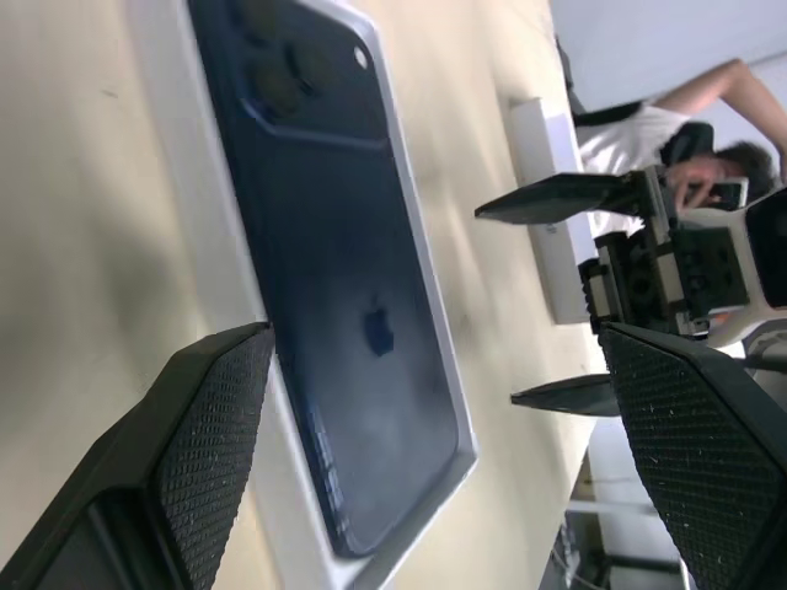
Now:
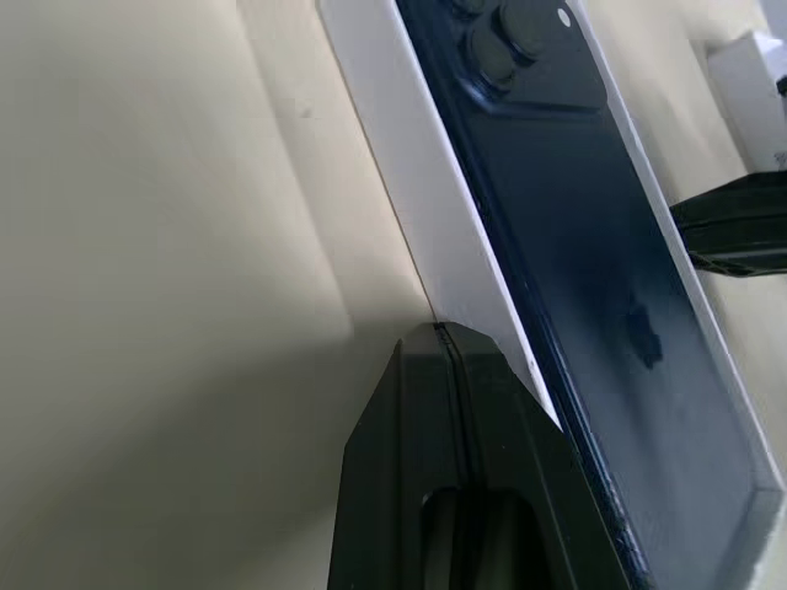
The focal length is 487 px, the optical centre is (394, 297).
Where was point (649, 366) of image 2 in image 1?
[378, 354]
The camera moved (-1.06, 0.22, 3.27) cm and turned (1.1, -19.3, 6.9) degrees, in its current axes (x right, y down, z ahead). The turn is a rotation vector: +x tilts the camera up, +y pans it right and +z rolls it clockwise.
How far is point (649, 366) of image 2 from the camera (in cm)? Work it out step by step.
Same point in image 1: (378, 354)
Lens distortion: small
Corrected for the turn = (378, 354) rotated by (-1.1, 19.3, -6.9) degrees = (555, 358)
Disparity in x = 555 - 649 = -94 px
Pixels from centre = 555 - 394 = 161 px
Depth = (focal length * move right - pixels from centre * move ahead) / disparity = (487 * (-1.06) - 161 * 3.27) / (-94) = (-516.22 - 526.47) / (-94) = -1042.69 / (-94) = 11.1 cm
